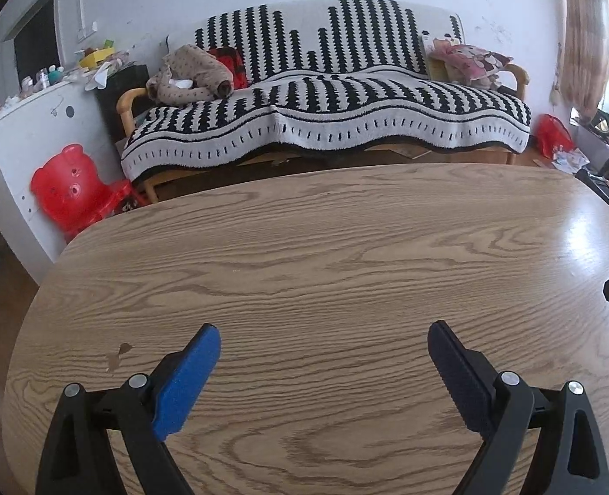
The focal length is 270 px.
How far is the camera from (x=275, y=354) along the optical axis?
21.1 centimetres

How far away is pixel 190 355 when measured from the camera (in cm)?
8.9

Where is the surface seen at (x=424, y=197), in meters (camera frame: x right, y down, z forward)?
(0.169, -0.072, 0.347)

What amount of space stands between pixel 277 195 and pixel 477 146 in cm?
87.5

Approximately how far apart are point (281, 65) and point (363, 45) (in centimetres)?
42.7

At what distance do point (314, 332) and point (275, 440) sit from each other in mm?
99

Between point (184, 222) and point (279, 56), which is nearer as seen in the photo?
point (184, 222)

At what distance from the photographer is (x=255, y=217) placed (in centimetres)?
35.4

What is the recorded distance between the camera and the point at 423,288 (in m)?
0.24

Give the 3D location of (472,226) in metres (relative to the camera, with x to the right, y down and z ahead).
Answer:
(0.213, -0.027, 0.293)

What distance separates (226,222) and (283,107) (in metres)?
0.59

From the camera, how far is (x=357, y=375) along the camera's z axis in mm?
189

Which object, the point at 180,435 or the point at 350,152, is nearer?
the point at 180,435

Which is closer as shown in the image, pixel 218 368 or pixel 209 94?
pixel 218 368

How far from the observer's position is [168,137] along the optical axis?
79.7 centimetres

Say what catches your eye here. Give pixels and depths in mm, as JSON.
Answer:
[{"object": "sofa", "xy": [329, 112], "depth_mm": 777}]

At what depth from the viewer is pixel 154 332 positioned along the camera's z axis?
0.770 feet

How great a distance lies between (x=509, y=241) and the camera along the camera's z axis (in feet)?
0.87
